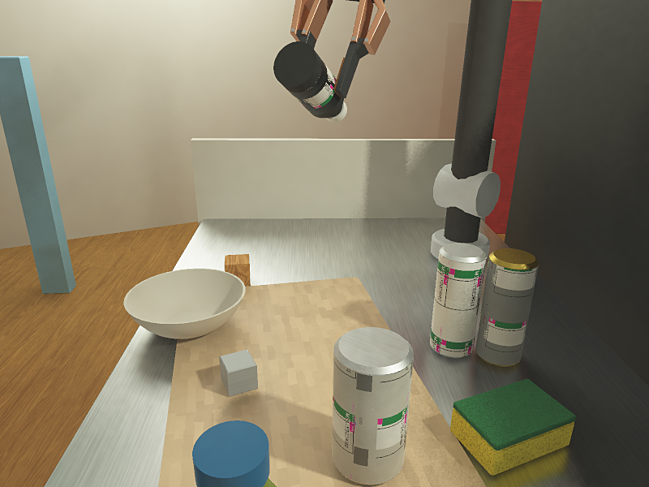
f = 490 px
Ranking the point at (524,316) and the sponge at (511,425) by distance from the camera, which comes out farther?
The point at (524,316).
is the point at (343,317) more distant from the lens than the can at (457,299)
Yes.
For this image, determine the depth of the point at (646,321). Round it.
~26 inches.
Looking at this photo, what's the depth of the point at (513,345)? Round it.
~22 inches.
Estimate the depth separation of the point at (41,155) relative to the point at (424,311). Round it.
~54 inches.
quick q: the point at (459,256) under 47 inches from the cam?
Yes.
